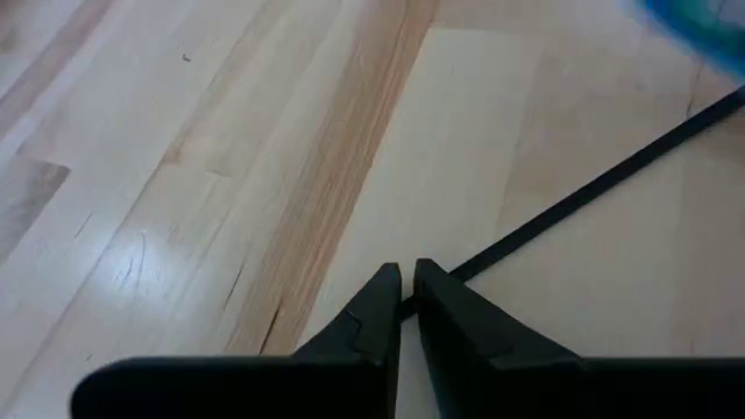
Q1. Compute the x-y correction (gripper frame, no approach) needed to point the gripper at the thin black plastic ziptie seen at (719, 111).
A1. Shift 0.103 m to the right and 0.045 m up.

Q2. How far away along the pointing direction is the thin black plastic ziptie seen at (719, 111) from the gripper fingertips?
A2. 0.030 m in the pointing direction.

